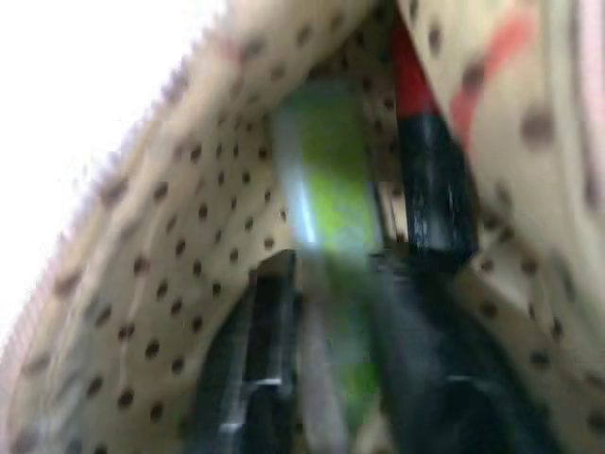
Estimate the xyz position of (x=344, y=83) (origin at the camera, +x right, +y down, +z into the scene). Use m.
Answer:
(0.012, -0.038, 0.099)

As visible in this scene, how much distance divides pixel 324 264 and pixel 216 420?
0.050 meters

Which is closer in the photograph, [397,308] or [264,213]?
[397,308]

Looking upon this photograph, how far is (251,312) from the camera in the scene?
0.071 meters

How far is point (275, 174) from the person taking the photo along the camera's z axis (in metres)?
0.108

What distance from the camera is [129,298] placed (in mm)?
70

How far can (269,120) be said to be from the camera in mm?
101

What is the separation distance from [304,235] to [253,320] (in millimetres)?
36

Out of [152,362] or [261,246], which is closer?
[152,362]

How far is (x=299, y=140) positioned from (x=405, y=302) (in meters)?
0.052

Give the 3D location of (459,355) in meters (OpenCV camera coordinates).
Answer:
(0.026, 0.021, 0.060)

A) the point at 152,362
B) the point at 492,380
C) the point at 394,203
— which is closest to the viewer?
the point at 492,380

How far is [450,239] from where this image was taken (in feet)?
0.320

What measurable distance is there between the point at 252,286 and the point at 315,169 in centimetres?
3.7

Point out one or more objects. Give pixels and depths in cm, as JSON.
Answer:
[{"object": "pale green marker", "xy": [330, 180], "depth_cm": 9.9}, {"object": "thin black marker", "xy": [431, 189], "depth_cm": 10.0}]

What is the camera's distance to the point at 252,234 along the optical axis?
0.361 ft

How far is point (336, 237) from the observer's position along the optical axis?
9.8cm

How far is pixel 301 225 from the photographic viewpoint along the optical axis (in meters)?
0.100
